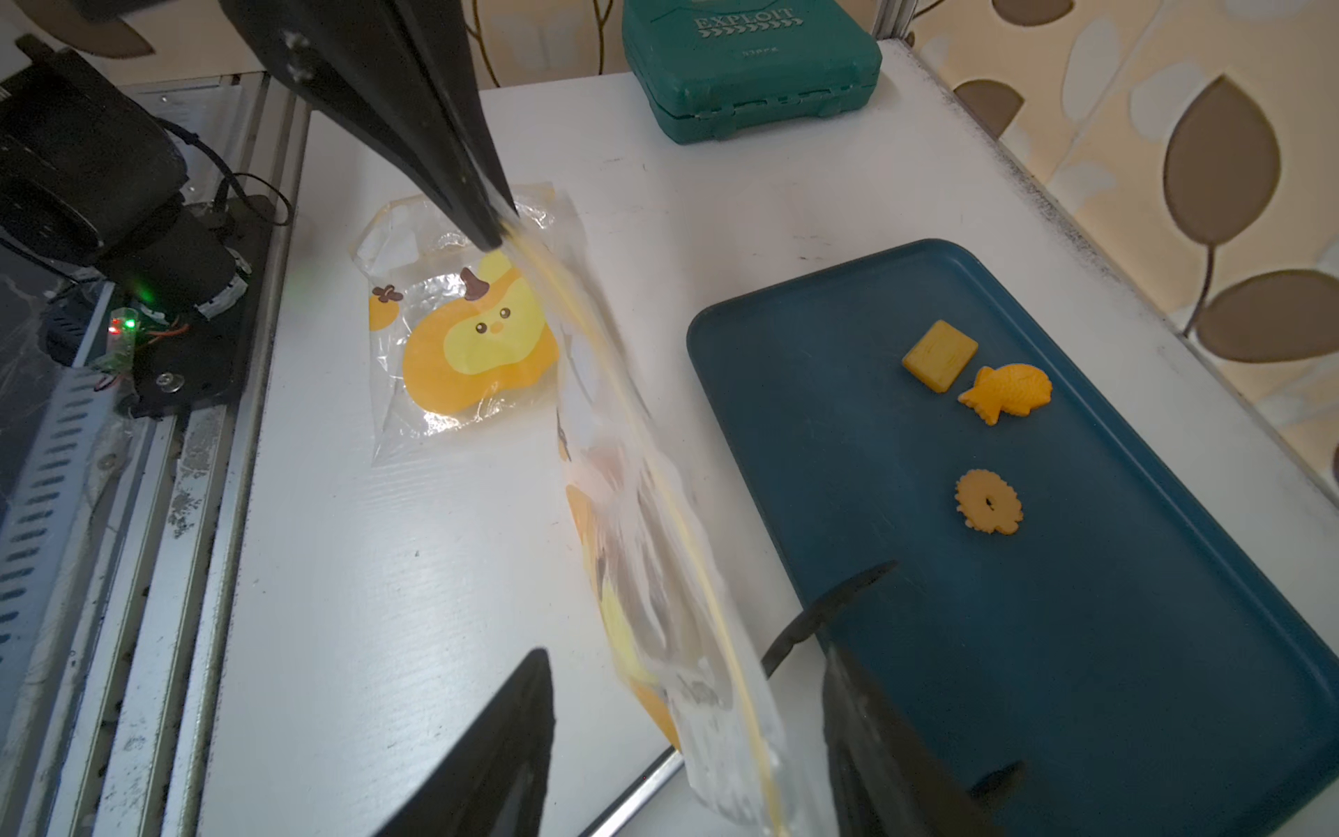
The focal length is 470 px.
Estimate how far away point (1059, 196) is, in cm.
48.1
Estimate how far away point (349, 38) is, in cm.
11.5
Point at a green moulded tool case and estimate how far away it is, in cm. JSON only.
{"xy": [736, 65], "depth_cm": 46.5}
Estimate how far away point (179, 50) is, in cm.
47.3
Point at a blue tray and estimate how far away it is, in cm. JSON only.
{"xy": [1095, 646], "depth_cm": 27.0}
